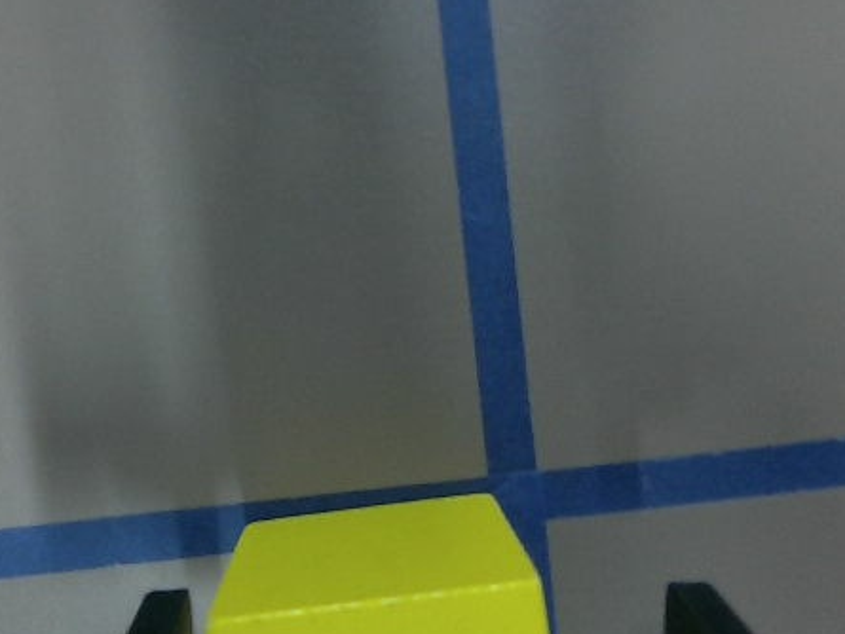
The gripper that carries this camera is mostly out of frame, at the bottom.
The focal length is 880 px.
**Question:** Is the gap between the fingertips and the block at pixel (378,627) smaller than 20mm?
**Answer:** No.

